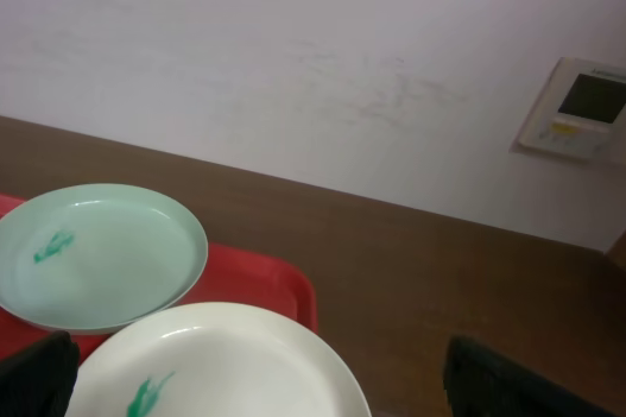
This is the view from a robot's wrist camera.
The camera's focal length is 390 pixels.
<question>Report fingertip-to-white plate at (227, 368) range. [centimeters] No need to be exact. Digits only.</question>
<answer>20</answer>
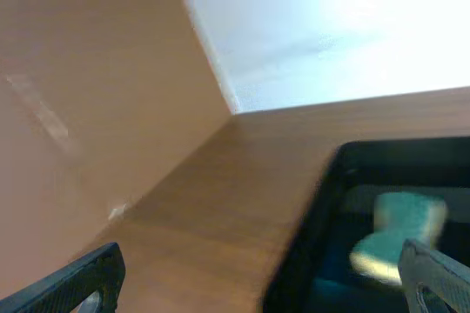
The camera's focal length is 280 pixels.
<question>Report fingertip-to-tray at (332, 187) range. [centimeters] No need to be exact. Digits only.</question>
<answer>28</answer>
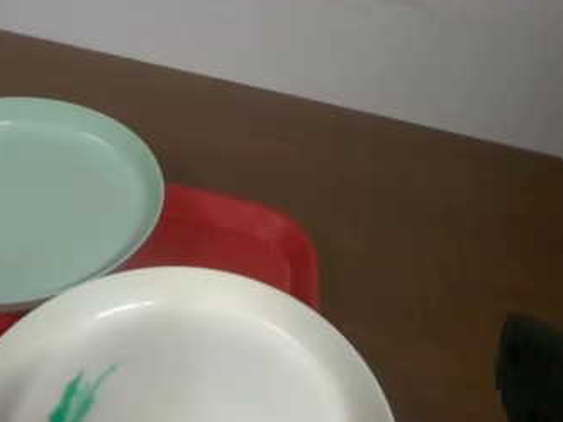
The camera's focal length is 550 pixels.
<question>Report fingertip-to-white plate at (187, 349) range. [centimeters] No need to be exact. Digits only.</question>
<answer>21</answer>
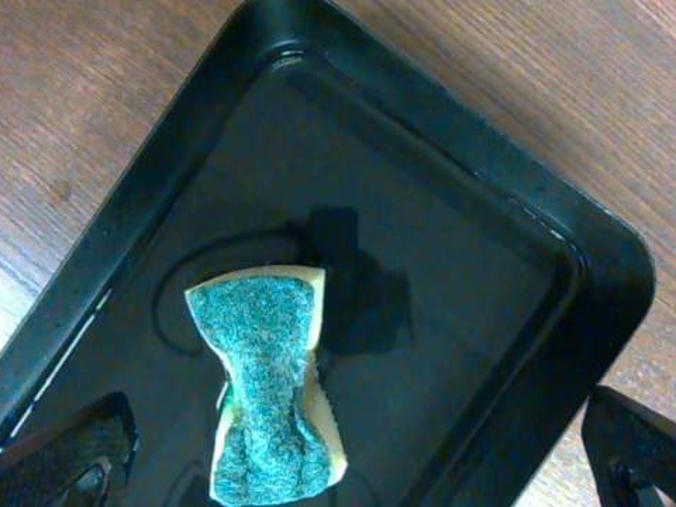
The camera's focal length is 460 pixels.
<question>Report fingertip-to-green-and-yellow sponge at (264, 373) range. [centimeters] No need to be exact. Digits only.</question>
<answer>9</answer>
